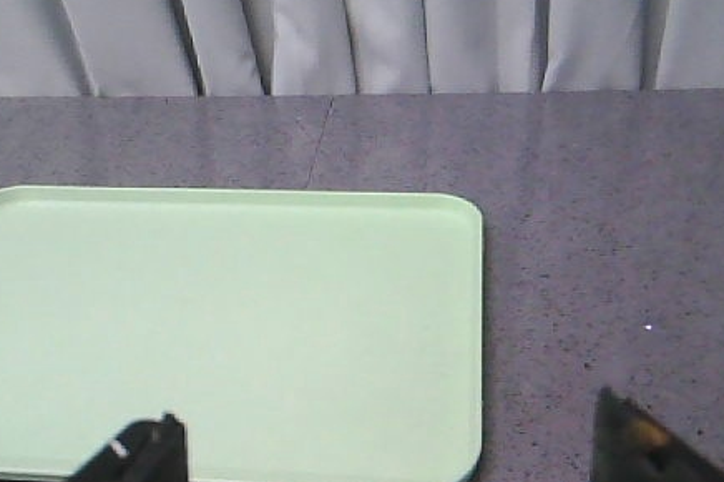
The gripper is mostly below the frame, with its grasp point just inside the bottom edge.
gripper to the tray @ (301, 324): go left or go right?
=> left
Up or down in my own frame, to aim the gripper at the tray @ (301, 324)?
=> down
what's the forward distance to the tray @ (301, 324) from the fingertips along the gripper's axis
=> 34.3 cm
